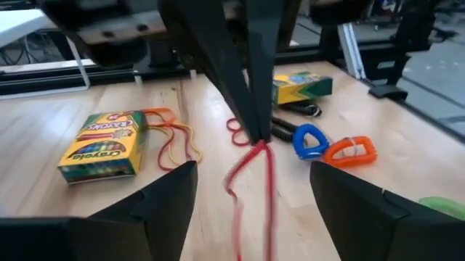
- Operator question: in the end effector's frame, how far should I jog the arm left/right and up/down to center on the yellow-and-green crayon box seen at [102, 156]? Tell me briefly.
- The gripper should go 148 millimetres left and 51 millimetres down.
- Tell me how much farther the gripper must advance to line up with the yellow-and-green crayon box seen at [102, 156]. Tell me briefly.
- About 124 millimetres along the axis.
